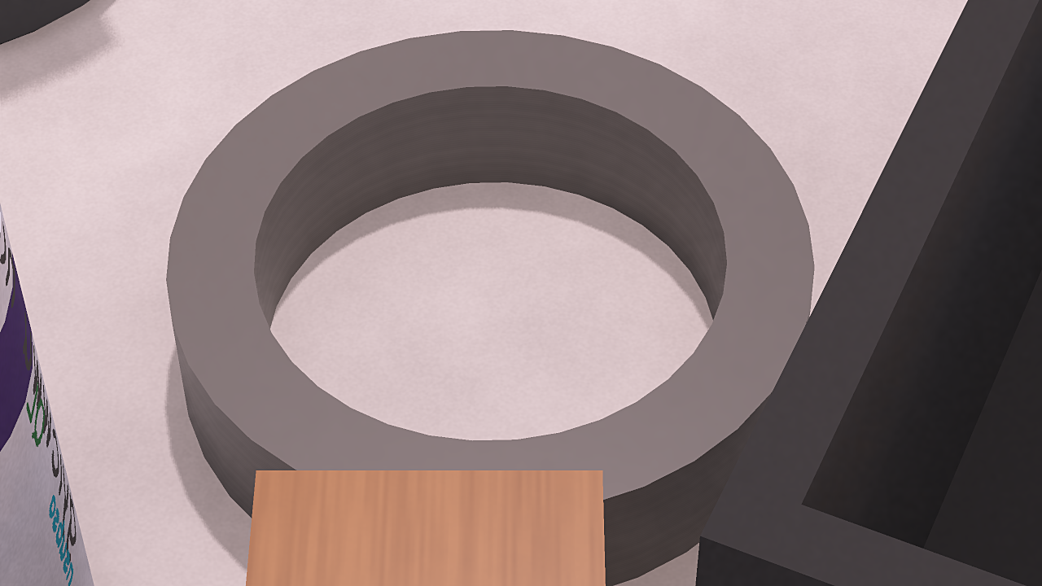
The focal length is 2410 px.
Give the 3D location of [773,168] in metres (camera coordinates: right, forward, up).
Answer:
(0.042, 0.400, 0.021)

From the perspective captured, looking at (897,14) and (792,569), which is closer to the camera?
(792,569)

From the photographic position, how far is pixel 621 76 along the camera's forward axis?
1.359 feet

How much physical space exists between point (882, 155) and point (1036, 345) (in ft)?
0.169

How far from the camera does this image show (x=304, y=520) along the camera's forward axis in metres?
0.315

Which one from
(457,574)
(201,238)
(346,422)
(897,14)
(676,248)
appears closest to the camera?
(457,574)

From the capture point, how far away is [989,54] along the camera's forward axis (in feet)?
0.917

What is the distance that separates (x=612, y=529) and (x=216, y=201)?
8.8 cm

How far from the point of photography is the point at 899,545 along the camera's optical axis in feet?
0.771

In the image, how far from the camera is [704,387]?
37.0cm

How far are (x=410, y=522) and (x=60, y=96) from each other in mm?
163

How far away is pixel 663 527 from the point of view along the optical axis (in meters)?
0.370

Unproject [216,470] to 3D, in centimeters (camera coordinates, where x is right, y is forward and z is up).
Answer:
(-4.9, 38.7, -2.8)

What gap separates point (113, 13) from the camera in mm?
460

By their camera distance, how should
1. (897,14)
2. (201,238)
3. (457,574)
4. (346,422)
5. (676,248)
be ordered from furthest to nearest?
(897,14), (676,248), (201,238), (346,422), (457,574)

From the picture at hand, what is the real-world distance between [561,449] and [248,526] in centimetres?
5.5

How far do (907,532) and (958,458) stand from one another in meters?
0.041

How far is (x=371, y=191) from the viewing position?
423mm

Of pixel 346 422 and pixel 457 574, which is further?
pixel 346 422

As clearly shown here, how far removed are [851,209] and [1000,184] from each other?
0.116 meters

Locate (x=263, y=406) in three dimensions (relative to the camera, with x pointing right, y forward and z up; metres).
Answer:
(-0.039, 0.368, -0.017)

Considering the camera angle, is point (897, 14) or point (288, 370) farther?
point (897, 14)

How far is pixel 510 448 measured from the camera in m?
0.362
